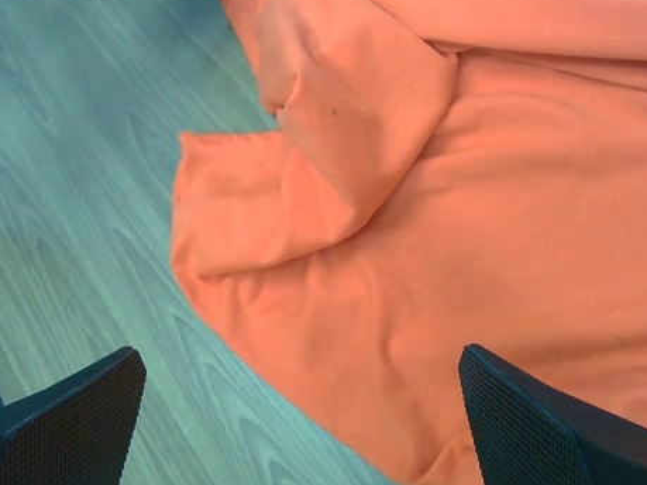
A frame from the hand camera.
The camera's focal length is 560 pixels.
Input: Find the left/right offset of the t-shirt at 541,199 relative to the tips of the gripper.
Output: About 12.8 centimeters right, I think.
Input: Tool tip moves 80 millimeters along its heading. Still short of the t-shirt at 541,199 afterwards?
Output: yes
